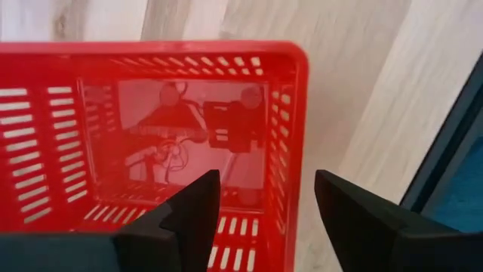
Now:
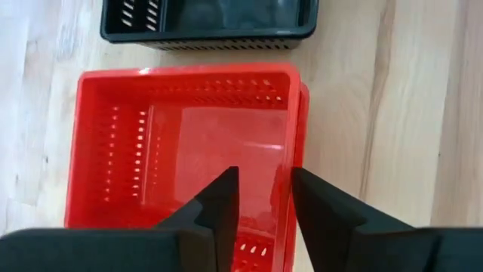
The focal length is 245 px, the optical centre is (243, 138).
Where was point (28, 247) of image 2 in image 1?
on the gripper
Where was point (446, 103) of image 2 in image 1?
out of view
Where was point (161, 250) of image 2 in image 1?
on the gripper
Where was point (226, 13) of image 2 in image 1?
out of view
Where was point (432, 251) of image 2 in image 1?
on the gripper
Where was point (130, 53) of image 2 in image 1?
out of view
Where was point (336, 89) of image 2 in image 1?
out of view
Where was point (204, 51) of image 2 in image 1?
out of view
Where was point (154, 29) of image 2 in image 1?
out of view
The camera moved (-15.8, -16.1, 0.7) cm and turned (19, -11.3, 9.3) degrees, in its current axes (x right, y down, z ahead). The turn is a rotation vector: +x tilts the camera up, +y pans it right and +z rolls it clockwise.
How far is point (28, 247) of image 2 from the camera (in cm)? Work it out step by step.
Match in image 1: it moves with the camera, so can't triangulate
Estimated depth ≈ 3.6 cm
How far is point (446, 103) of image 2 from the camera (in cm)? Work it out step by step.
Match in image 1: out of view, so can't triangulate
Estimated depth ≈ 16.7 cm
